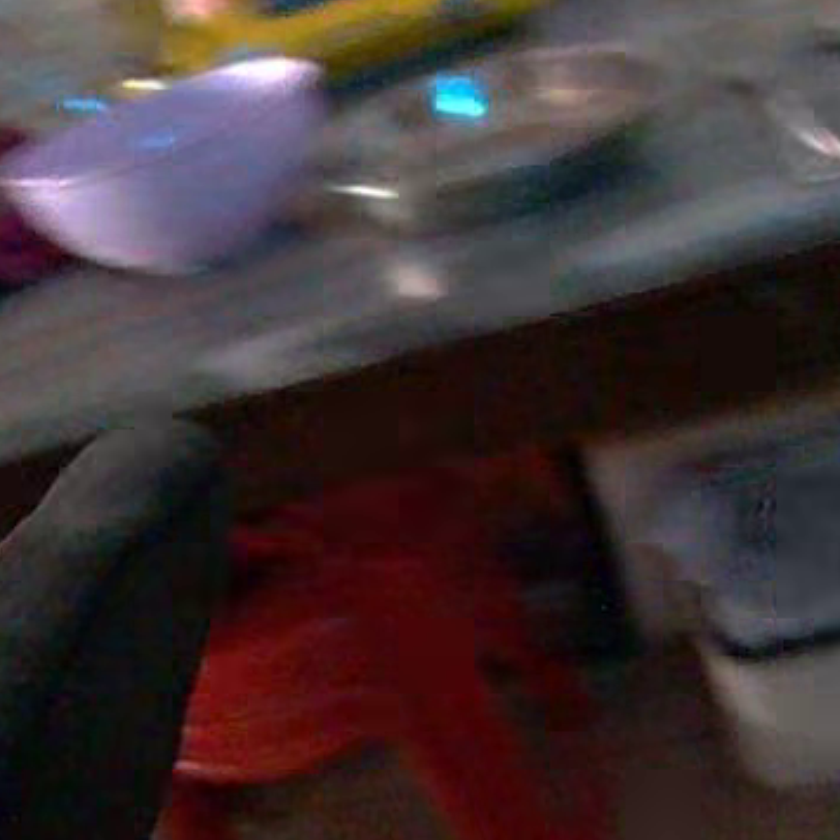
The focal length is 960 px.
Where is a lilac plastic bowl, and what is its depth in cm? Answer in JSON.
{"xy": [173, 180], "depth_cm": 37.2}
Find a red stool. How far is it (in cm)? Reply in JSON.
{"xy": [340, 654], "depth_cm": 60.3}
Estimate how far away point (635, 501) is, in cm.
96.5
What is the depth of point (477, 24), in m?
0.591
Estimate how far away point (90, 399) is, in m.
0.354
